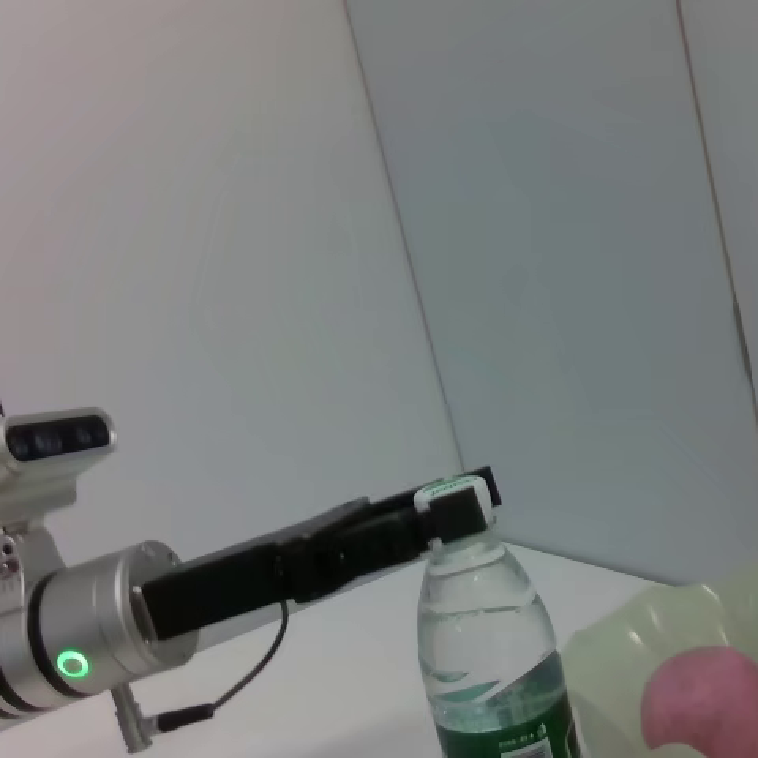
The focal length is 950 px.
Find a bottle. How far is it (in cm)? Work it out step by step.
Position in the image: (488, 671)
Endpoints: (418, 638), (547, 611)
Size in the image = √((547 − 418)² + (638 − 611)²) = 132 px
True size ≈ 5.6 cm
Depth = focal length × true size / size in the image = 950 × 5.6 / 132 = 40.3 cm
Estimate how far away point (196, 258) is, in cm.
83.1
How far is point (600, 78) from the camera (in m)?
0.633
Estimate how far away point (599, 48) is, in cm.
62.7
